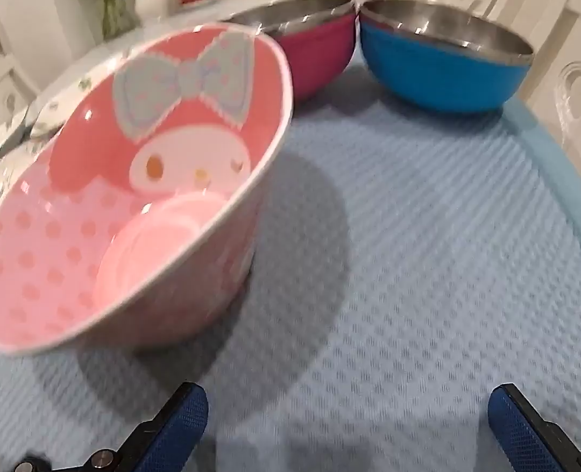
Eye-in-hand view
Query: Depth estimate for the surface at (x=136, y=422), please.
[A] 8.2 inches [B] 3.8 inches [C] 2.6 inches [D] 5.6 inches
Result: B
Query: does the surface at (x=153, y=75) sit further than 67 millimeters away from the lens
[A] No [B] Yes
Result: B
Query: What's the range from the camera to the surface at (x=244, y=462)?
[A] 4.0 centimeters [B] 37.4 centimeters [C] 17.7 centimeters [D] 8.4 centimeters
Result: D
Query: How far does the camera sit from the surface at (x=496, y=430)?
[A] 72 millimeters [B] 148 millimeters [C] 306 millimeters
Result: A
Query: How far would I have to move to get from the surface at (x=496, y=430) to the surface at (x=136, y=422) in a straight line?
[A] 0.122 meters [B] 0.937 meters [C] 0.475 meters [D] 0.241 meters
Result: A
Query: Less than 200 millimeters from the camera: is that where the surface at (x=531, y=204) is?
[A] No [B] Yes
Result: B
